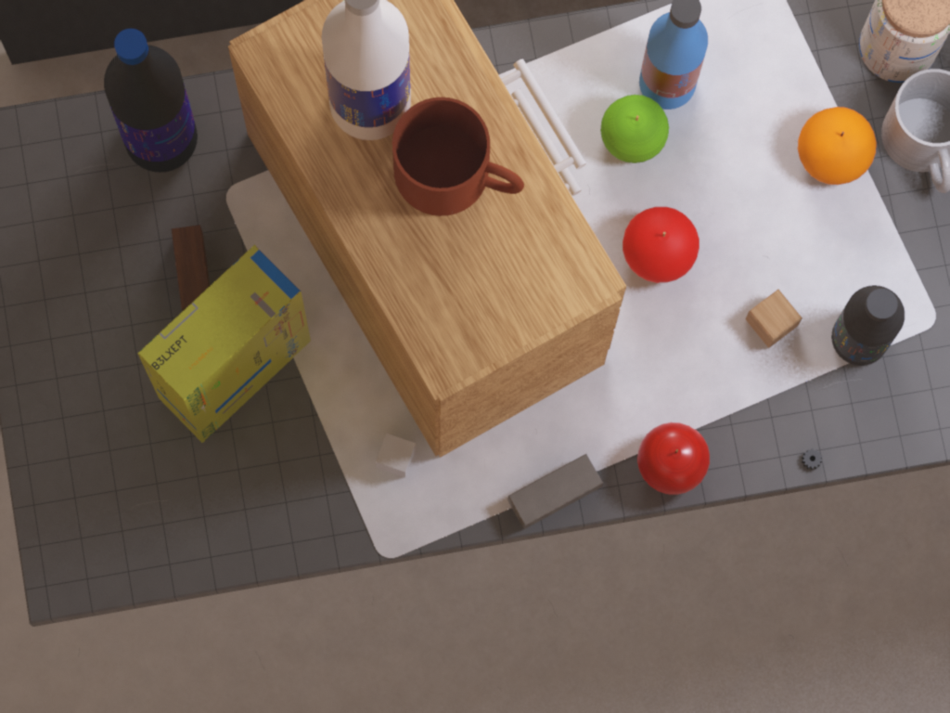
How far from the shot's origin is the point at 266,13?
381.3 cm

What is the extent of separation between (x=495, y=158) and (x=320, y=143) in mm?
164

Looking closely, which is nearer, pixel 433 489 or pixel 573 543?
pixel 433 489

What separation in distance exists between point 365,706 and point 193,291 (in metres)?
0.917

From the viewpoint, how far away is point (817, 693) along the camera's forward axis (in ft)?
12.022

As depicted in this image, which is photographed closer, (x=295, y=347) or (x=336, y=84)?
(x=336, y=84)

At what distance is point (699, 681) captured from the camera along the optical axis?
12.026 ft

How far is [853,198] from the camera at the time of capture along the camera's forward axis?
297.2 centimetres

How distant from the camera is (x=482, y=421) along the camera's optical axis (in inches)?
112.08

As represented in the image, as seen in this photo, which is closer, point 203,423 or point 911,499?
point 203,423

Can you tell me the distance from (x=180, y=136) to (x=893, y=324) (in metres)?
0.734

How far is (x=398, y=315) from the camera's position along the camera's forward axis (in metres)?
2.647

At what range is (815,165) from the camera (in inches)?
115.11

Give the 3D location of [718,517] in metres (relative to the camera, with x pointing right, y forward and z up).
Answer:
(0.314, 3.711, -0.208)

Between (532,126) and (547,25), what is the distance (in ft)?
0.707

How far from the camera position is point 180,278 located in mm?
2907

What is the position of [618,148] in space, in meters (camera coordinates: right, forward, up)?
(0.146, 2.931, 0.212)
